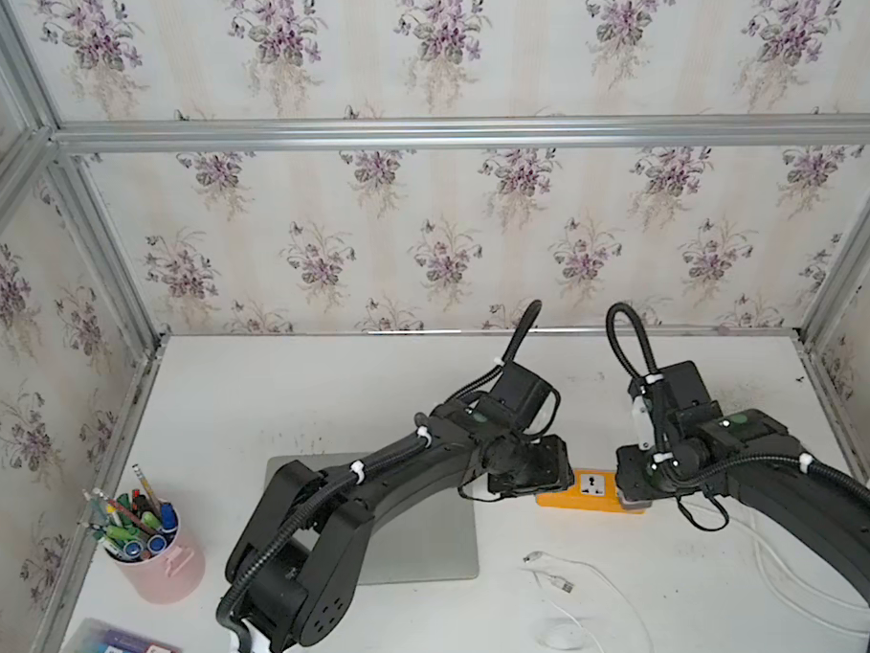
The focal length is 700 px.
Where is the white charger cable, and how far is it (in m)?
(571, 586), 0.923 m
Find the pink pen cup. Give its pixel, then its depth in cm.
(142, 532), 83.8 cm
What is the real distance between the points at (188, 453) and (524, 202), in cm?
64.1
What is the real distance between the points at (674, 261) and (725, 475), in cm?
62.4
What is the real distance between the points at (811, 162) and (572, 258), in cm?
37.5
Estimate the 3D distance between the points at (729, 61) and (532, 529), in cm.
68.5
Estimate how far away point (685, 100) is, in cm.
96.6
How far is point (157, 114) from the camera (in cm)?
95.3
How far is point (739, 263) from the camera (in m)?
1.17
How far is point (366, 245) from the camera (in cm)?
112.5
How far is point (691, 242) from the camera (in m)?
1.14
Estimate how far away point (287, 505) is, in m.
0.56
